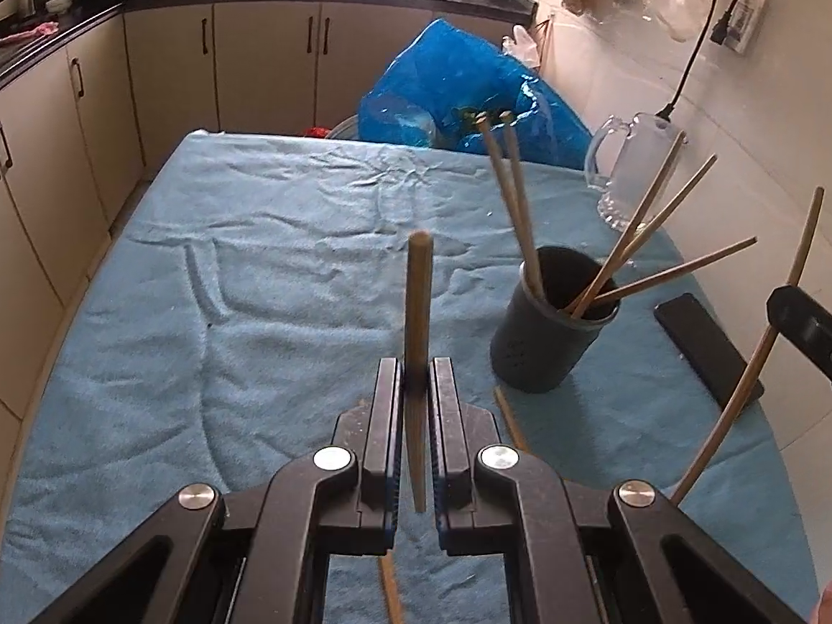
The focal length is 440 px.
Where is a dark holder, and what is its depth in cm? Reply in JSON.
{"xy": [537, 345], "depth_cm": 31.8}
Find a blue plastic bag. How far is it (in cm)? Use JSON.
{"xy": [429, 98], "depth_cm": 82.2}
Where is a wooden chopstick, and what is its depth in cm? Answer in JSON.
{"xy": [736, 403], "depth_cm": 14.5}
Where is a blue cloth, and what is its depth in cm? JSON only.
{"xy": [241, 313], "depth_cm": 36.6}
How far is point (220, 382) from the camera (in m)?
0.31
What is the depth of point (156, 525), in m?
0.05
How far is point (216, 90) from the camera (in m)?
1.39
